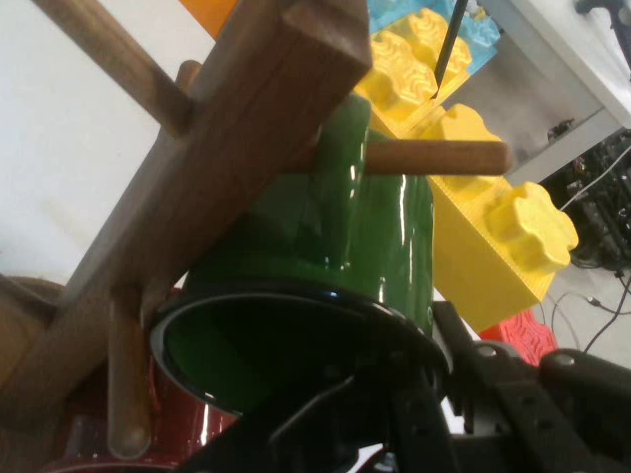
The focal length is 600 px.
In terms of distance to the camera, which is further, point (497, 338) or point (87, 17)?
point (497, 338)

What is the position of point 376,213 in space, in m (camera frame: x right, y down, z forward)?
(0.016, -0.006, 0.154)

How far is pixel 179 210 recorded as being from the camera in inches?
6.09

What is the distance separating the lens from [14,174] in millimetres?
400

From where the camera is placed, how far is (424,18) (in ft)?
3.315

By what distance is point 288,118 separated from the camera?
128 millimetres

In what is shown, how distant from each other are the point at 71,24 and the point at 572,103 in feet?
4.296

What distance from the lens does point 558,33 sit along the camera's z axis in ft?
3.893

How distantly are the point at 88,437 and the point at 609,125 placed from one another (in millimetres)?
1249

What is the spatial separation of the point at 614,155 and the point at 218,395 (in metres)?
2.094

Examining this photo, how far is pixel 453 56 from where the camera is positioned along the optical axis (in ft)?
3.299

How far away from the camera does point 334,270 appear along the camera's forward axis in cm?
14.1

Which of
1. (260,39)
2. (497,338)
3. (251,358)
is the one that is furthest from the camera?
(497,338)

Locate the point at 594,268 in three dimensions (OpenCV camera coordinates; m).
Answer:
(0.889, 0.102, 1.945)

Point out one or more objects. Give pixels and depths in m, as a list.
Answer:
- green mug (335, 227): 0.138 m

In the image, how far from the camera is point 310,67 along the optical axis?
0.117m

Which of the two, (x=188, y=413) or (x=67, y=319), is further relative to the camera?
(x=188, y=413)

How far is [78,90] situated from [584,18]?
123.1 cm
